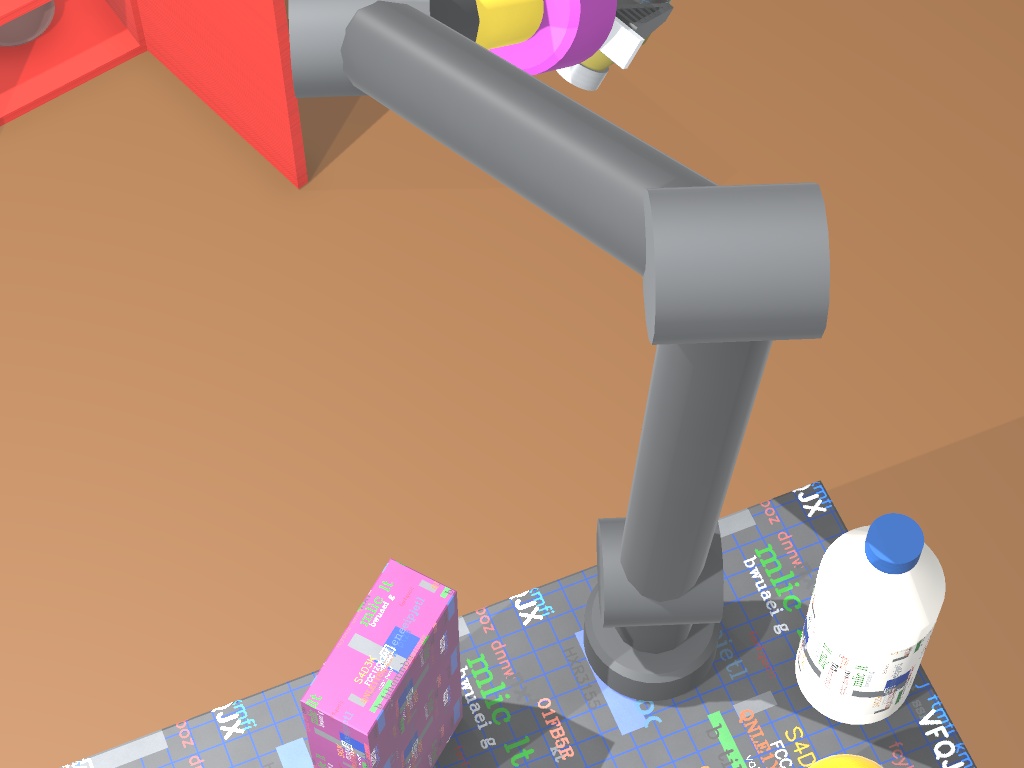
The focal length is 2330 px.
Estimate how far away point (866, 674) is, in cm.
130.2
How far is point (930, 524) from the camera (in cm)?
236.3
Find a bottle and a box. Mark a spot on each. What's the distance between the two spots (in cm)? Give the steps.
Bottle: at (869, 620), depth ≈ 125.7 cm
Box: at (389, 678), depth ≈ 119.2 cm
Difference across the image ≈ 25.7 cm
Depth difference = 125.7 − 119.2 = 6.5 cm
Total distance = √(difference across the image² + depth difference²) = √(25.7² + 6.5²) = 26.5 cm
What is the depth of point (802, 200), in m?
0.89
